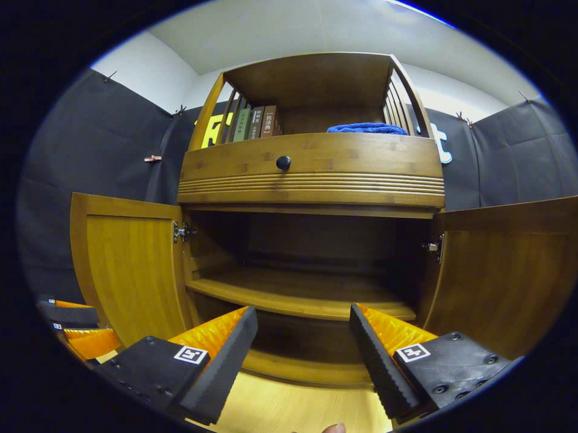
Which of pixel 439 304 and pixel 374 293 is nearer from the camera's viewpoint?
pixel 439 304

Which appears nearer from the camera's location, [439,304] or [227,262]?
[439,304]

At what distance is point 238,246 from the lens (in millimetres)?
671

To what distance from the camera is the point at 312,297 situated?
15.96 inches

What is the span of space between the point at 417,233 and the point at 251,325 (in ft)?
1.271

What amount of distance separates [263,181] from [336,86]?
1.823ft

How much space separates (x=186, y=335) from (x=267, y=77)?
0.761 m

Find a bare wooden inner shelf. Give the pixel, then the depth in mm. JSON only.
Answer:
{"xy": [300, 294], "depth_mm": 422}

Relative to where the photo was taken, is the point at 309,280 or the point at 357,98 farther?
the point at 357,98

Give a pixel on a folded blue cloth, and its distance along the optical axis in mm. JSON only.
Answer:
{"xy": [366, 128], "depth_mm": 370}

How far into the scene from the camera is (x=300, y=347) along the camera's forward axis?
52.2 cm

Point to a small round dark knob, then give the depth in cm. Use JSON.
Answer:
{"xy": [283, 162], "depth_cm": 30.4}

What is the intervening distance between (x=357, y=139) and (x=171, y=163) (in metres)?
0.975

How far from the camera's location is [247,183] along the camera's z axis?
33.8 centimetres

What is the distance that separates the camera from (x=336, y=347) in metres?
0.512

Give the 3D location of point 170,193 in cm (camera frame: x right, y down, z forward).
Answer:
(-61.8, -13.6, 86.5)

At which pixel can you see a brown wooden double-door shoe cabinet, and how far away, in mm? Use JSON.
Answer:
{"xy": [312, 174], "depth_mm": 308}

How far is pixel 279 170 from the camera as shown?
323 mm

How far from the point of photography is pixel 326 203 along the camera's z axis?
0.303 meters

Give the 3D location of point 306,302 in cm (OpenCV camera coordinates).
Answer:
(3.5, 21.2, 38.2)

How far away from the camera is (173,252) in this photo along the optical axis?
1.208 feet
